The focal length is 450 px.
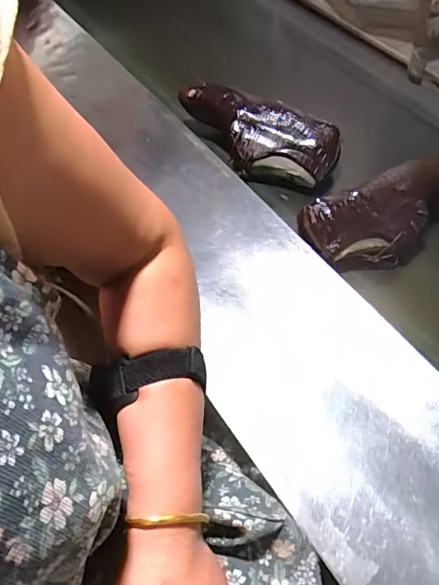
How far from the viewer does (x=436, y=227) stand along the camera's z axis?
67.6 centimetres

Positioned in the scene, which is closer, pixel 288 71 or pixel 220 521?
pixel 220 521

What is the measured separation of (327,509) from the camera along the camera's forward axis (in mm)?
411

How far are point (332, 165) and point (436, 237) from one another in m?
0.191

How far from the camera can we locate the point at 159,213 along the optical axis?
1.108 feet

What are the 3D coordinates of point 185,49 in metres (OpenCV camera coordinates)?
(-0.082, -0.595, 1.147)

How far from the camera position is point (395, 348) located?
19.27 inches

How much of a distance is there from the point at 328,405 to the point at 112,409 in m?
0.253

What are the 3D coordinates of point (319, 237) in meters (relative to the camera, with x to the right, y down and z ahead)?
(0.135, -0.073, 0.602)

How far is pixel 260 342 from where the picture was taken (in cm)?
52.5

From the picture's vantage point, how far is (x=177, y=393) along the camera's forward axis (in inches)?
12.16

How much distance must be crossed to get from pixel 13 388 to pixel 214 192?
1.665ft

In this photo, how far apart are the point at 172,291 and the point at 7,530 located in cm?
18.5

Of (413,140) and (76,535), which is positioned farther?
(413,140)

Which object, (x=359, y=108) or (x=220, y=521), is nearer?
(x=220, y=521)

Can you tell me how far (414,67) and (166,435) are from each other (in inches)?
35.35

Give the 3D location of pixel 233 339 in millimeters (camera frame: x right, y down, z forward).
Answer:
(17, 56, 531)

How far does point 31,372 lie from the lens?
200mm

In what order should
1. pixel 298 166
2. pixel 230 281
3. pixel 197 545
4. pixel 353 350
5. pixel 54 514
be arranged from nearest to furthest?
pixel 54 514
pixel 197 545
pixel 353 350
pixel 230 281
pixel 298 166

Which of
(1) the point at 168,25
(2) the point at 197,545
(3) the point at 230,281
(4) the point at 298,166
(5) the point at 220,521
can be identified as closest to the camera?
(2) the point at 197,545

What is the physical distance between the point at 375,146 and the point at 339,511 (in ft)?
2.883

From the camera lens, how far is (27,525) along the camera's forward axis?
0.186m

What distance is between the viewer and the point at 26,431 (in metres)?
0.188
